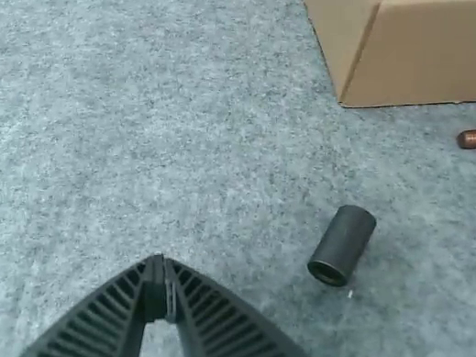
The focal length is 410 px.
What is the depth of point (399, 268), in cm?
18.8
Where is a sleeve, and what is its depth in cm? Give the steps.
Location: (342, 244)
Endpoints: (323, 282), (360, 207)
Size in the image = sqrt((360 - 323)**2 + (282 - 207)**2) = 84 px
Physical size ~ 3.7 cm
Depth = focal length * physical size / size in the image = 410 * 3.7 / 84 = 18.1 cm
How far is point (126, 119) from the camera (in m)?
0.238
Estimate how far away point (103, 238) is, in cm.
20.0
